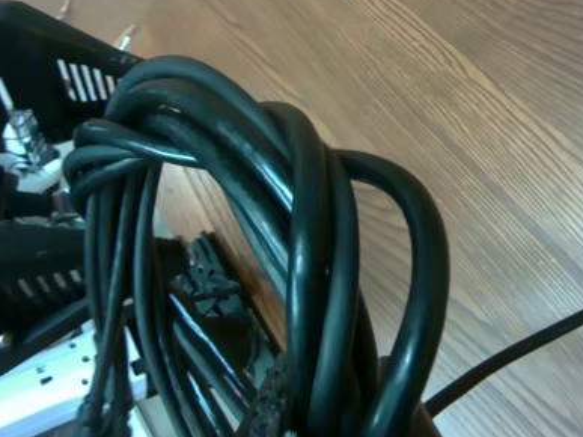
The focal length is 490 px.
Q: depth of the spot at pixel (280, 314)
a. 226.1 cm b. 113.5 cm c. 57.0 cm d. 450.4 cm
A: c.
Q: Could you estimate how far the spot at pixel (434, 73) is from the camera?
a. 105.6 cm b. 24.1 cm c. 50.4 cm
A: c.
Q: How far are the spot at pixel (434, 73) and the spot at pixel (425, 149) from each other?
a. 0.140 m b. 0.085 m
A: b.
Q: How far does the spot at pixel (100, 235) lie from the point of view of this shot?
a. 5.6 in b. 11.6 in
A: a.
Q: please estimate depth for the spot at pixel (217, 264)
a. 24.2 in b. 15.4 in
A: a.
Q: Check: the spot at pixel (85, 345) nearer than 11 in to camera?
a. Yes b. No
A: b.
